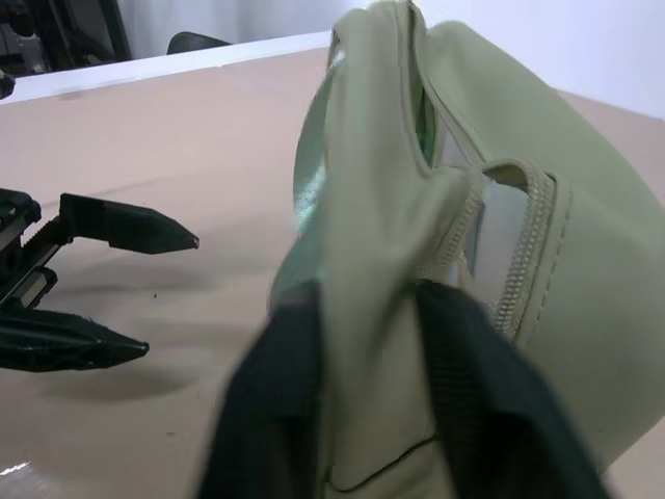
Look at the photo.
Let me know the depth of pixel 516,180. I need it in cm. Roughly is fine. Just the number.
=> 10
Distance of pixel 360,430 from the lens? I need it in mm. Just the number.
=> 84
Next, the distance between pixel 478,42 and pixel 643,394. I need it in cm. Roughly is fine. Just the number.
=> 12
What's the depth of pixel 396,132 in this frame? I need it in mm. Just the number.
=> 110
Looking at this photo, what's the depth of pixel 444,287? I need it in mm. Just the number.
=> 87
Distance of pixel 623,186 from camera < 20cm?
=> yep
